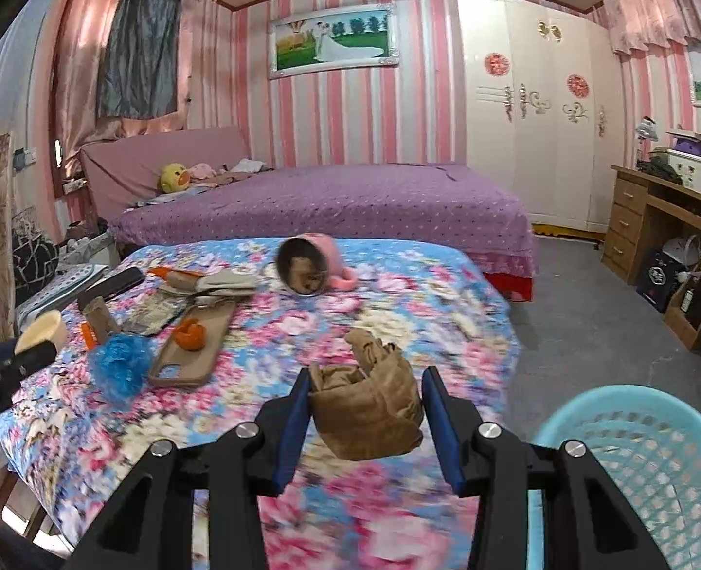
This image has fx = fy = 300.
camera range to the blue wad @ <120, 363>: 21.1 cm.
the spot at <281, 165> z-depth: 295.0 cm.
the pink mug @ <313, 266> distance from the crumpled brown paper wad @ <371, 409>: 28.1 cm.
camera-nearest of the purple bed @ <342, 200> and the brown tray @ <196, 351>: The brown tray.
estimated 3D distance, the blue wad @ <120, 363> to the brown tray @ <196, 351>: 8.8 cm.
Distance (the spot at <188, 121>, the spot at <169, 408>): 276.2 cm.
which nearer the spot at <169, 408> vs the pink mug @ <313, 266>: The spot at <169, 408>.
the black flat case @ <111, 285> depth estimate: 43.2 cm.
